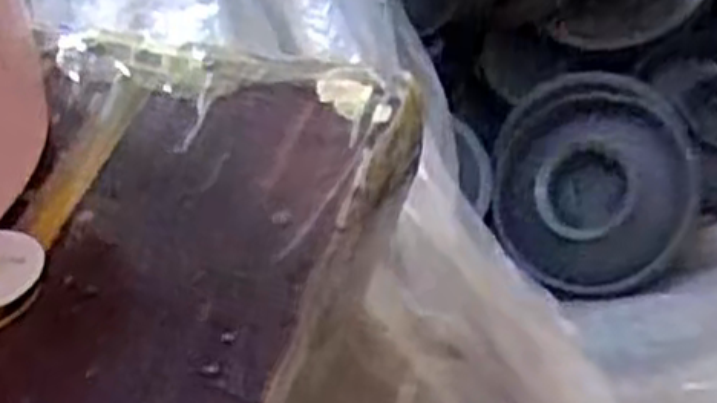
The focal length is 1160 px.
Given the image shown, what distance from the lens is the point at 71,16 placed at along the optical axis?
0.690 m

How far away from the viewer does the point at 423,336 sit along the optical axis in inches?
23.70

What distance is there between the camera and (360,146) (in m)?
0.516

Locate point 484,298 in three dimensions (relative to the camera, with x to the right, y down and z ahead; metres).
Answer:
(0.066, 0.051, 0.614)

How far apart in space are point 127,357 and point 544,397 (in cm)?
24.5

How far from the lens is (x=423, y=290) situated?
0.607m

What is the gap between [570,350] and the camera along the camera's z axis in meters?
0.610

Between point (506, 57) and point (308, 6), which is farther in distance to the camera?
point (506, 57)

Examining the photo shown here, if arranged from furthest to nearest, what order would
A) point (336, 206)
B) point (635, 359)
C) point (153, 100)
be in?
1. point (635, 359)
2. point (153, 100)
3. point (336, 206)

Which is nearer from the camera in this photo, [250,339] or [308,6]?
[250,339]

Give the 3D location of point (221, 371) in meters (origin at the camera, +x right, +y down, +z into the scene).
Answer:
(-0.051, 0.064, 0.429)

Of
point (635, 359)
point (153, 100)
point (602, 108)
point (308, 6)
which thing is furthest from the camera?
point (602, 108)

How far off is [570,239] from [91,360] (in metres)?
0.456

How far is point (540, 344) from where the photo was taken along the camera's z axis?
612 mm

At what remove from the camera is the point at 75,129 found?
1.778 ft

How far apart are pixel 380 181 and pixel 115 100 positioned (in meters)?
0.139

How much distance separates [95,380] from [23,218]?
10.5cm

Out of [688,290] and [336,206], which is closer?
[336,206]

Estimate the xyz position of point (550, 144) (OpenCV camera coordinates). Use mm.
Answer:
(137, -40, 846)

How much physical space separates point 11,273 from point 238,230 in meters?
0.095

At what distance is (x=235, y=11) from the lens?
2.149 feet

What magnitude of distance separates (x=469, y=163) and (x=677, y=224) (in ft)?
0.498

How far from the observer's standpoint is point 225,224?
48.3 cm
